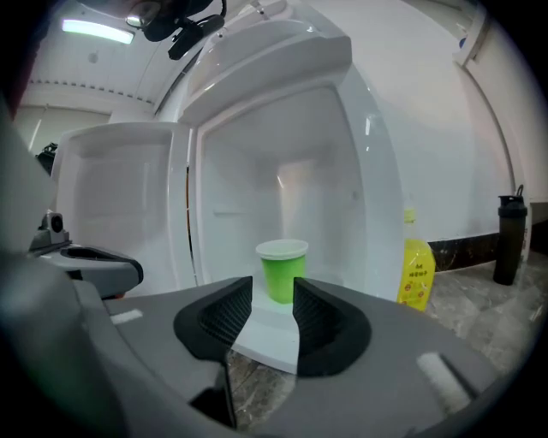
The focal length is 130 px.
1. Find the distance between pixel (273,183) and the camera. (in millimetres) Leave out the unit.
306
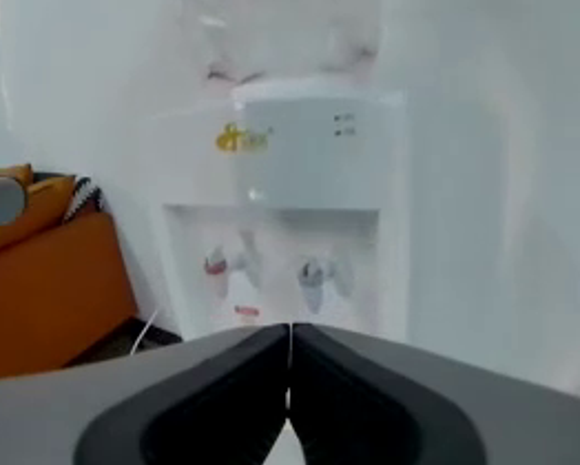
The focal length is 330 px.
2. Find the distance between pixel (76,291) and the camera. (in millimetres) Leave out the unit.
981
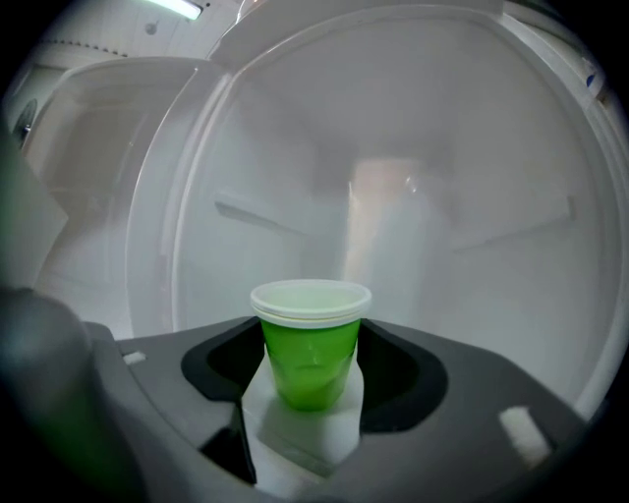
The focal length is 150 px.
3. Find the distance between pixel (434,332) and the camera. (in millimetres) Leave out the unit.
121
